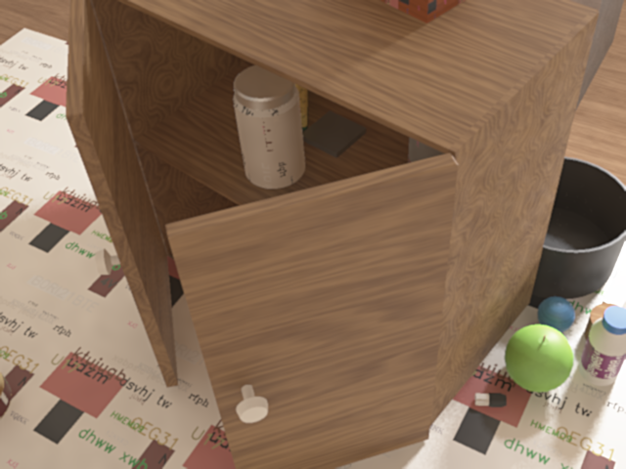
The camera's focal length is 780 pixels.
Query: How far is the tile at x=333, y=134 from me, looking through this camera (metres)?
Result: 0.900
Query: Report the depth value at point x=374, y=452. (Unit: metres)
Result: 0.855
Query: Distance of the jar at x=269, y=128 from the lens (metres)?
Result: 0.785
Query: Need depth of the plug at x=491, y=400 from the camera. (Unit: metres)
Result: 0.889
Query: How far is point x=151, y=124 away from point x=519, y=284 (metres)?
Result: 0.477
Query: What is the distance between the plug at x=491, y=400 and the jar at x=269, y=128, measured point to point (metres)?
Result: 0.400
